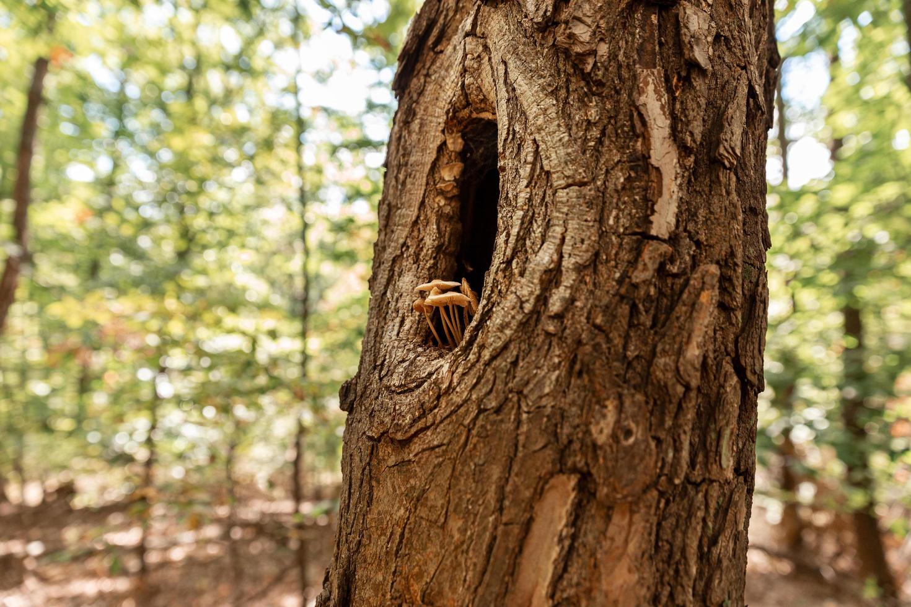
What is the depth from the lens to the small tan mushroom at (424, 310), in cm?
81.7
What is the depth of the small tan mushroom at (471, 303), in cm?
80.9
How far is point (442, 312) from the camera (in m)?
0.823
